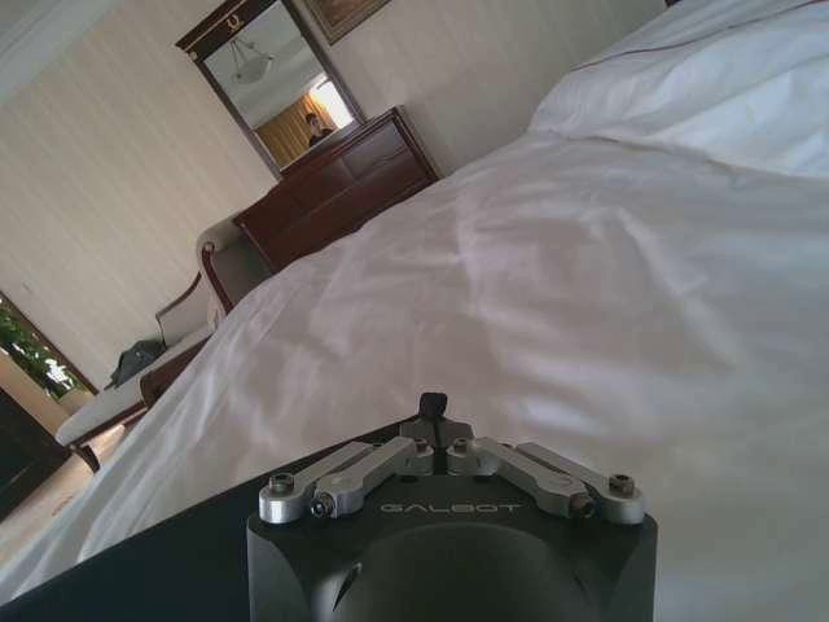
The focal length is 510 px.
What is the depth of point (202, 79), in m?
3.127
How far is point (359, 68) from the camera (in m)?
3.068
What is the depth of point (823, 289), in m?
0.277
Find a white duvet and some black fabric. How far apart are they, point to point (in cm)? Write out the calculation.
White duvet: at (609, 288), depth ≈ 39.6 cm
Black fabric: at (134, 359), depth ≈ 358.5 cm
Difference across the image ≈ 213.7 cm
Depth difference = 358.5 − 39.6 = 318.9 cm
Straight-line distance = √(difference across the image² + depth difference²) = √(213.7² + 318.9²) = 383.9 cm
